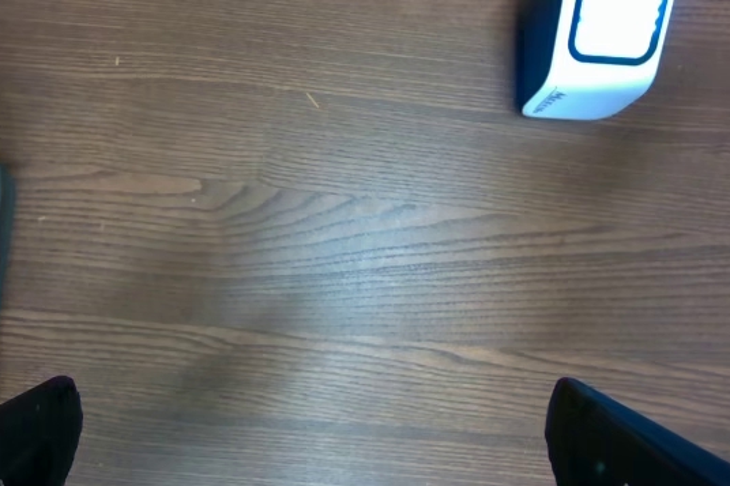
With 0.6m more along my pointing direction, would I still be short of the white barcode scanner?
no

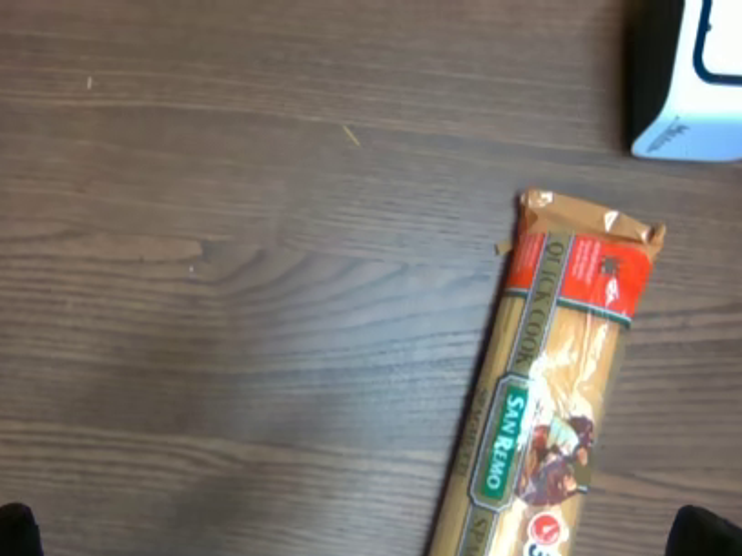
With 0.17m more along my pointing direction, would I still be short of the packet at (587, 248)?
yes

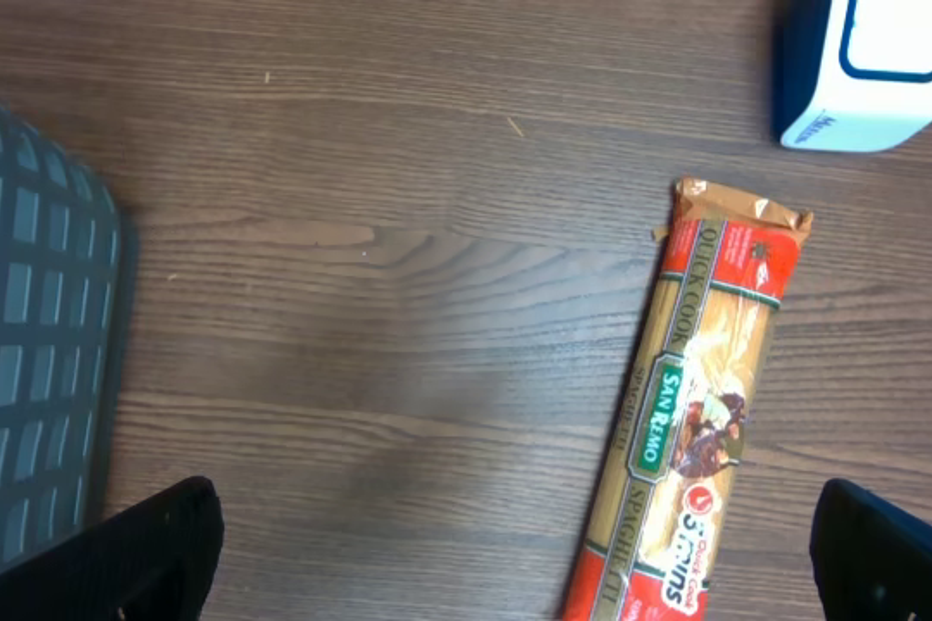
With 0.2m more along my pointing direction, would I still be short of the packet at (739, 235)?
yes

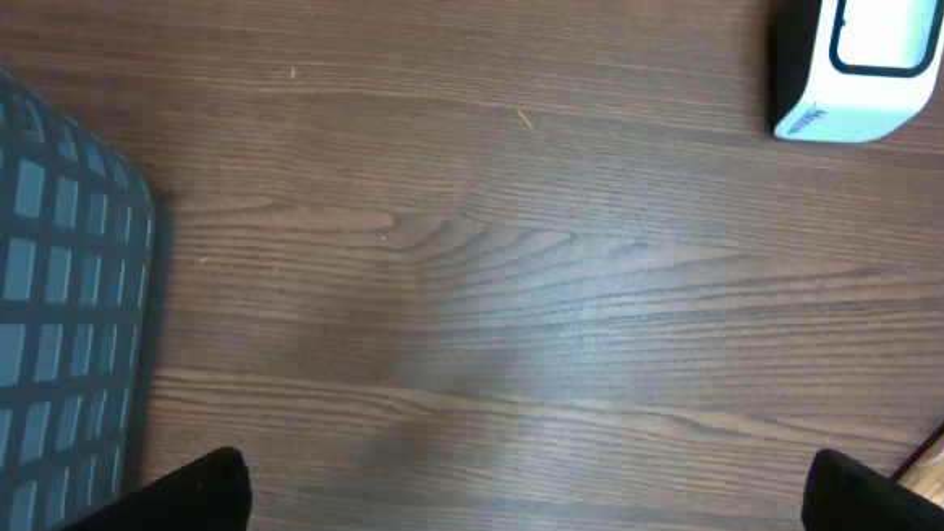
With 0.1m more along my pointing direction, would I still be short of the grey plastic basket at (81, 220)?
yes

